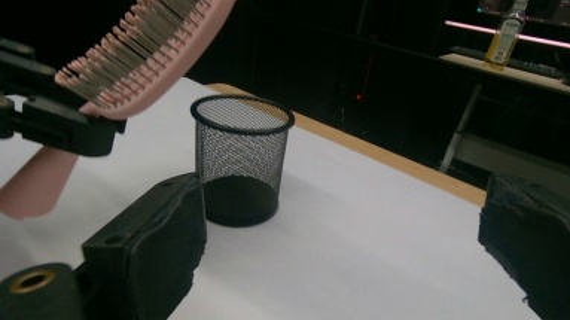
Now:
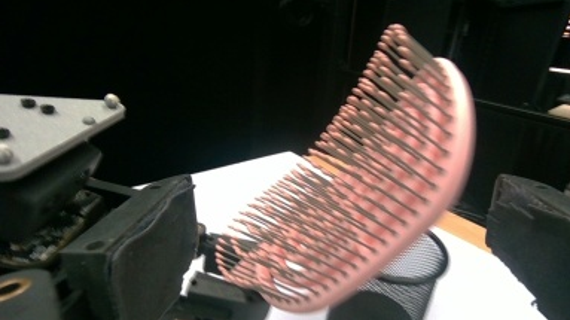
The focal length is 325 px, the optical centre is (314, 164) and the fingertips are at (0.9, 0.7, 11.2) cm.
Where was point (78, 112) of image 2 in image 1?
out of view
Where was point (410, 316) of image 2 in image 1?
[270, 185]
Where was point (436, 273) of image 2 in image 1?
[282, 126]
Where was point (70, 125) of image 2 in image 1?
out of view
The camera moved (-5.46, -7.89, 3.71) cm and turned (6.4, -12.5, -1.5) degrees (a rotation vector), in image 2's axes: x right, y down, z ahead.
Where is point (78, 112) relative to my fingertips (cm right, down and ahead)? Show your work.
In image 1: out of view, so can't triangulate
Depth by eye ≈ 13.1 cm
Right of the camera ≈ -9.7 cm
Down from the camera ≈ -2.1 cm
Offset = (right, down, depth) − fingertips = (-9.7, -2.1, 13.1) − (0.9, 0.7, 11.2) = (-10.6, -2.8, 1.9) cm
Would the fingertips close on that exact spot? no
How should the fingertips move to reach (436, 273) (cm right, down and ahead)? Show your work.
In image 1: (282, 126)
Lens distortion: small
Corrected for the turn = (282, 126) rotated by (-6.4, 12.5, 1.5) degrees = (354, 163)
Shift in y = 163 − 273 = -110 px
Pixels from centre = 163 − 164 = -1 px
Depth = (focal length × move down − pixels from centre × move ahead) / shift = (325 × (-7.89) − (-1) × 3.71) / (-110) = (-2564.25 − (-3.71)) / (-110) = -2560.54 / (-110) = 23.3 cm
Right of the camera = (x − centre x) × depth / focal length = (436 − 314) × 23.3 / 325 = 8.7 cm
Down from the camera = (y − centre y) × depth / focal length = (273 − 164) × 23.3 / 325 = 7.8 cm
Offset = (right, down, depth) − fingertips = (8.7, 7.8, 23.3) − (0.9, 0.7, 11.2) = (7.8, 7.1, 12.1) cm
Would the fingertips close on that exact spot? no
